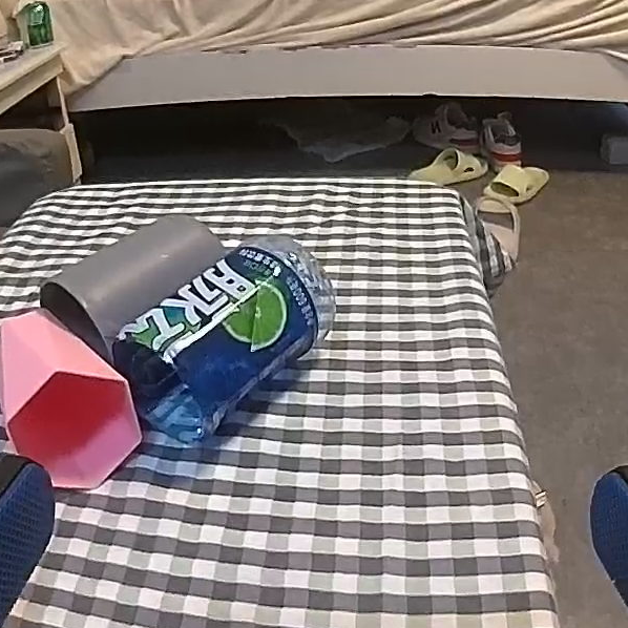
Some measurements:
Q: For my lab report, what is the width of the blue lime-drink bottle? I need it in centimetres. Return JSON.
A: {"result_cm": 6.2}
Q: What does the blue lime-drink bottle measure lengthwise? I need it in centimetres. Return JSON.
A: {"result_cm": 12.0}
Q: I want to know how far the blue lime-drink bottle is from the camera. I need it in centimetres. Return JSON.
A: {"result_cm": 31.6}
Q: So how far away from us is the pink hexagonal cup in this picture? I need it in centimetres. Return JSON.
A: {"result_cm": 28.0}
